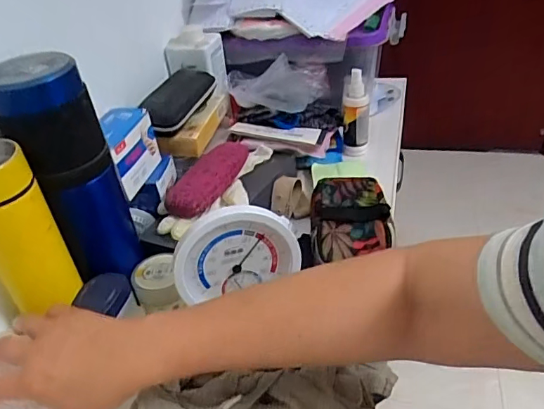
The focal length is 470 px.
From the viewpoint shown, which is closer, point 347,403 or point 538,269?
point 538,269

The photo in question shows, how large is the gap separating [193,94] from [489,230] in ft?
7.72

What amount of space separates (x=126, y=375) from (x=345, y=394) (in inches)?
7.26

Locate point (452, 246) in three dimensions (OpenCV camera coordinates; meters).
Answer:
(0.131, 0.031, 0.346)

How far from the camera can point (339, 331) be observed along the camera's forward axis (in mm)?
343

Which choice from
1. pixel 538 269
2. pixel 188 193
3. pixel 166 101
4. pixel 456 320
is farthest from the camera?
pixel 166 101

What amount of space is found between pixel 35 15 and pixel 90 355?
1.09 meters

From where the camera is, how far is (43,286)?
1.442ft

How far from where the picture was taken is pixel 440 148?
2580mm

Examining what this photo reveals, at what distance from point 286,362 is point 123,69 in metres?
1.10

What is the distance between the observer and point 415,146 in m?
2.48

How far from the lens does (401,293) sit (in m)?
0.34

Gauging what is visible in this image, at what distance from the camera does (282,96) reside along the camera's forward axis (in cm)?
76.6

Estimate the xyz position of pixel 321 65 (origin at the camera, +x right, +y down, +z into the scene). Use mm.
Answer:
(78, -220, 765)

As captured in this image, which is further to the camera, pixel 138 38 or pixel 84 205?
pixel 138 38

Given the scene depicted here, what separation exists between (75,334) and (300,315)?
175mm

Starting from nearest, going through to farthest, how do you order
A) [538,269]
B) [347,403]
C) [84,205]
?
[538,269] < [347,403] < [84,205]

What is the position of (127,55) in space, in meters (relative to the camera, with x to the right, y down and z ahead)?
(-0.367, -0.378, 1.214)

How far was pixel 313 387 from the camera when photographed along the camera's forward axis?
0.40m

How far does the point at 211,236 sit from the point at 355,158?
1.245 ft

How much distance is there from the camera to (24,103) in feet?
1.28

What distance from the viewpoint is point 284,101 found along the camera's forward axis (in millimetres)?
770

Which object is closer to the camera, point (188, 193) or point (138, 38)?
point (188, 193)
